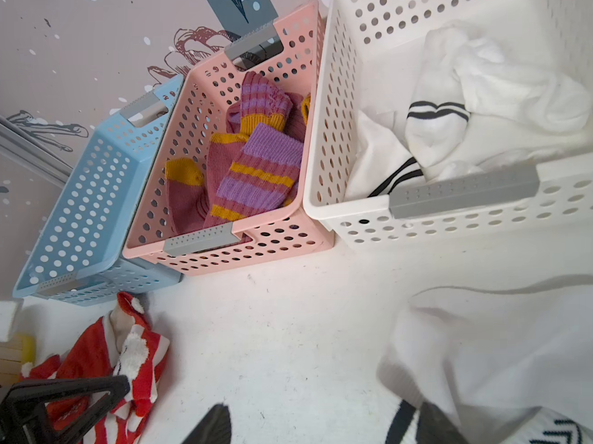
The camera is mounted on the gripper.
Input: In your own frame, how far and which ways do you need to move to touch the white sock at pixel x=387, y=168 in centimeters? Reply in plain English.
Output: In the tool frame, the white sock at pixel x=387, y=168 is offset from the fingertips by 6.0 centimeters to the right, 2.0 centimeters up and 22.5 centimeters forward.
